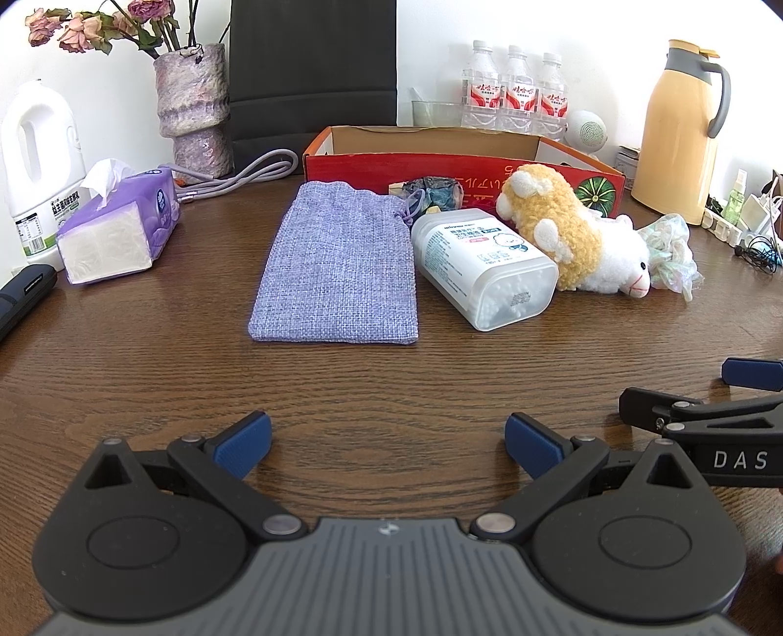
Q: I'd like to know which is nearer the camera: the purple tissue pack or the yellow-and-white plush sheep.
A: That's the yellow-and-white plush sheep.
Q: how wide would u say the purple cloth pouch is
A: I'd put it at 94 mm.
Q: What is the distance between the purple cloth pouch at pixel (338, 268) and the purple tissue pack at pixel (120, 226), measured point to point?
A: Around 205 mm, point to point.
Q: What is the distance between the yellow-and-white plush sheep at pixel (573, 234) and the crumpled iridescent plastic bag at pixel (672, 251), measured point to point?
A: Around 117 mm.
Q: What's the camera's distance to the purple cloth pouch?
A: About 216 mm from the camera.
